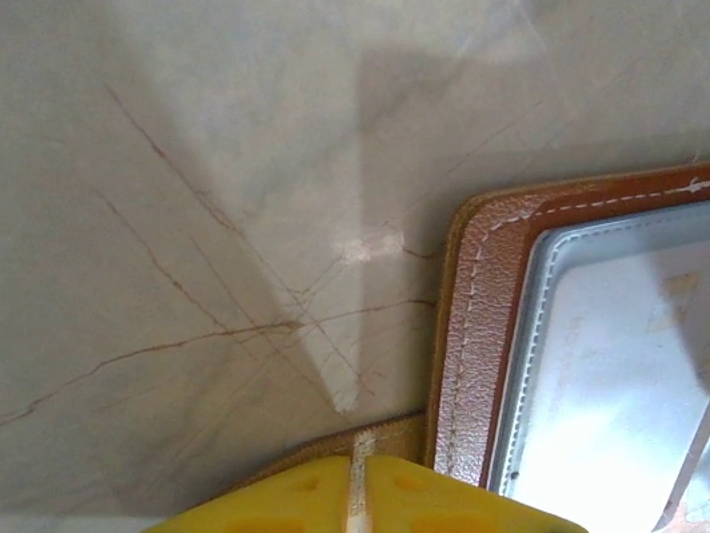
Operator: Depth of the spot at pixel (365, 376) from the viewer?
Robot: Estimated at 8.5 centimeters.
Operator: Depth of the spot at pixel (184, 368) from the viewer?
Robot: Estimated at 7.1 centimeters.
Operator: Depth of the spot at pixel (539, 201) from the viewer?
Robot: Estimated at 7.7 centimeters.
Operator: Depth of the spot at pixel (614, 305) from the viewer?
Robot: Estimated at 8.9 centimeters.
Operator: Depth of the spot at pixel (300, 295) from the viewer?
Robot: Estimated at 7.3 centimeters.
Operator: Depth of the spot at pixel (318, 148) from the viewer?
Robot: Estimated at 6.5 centimeters.
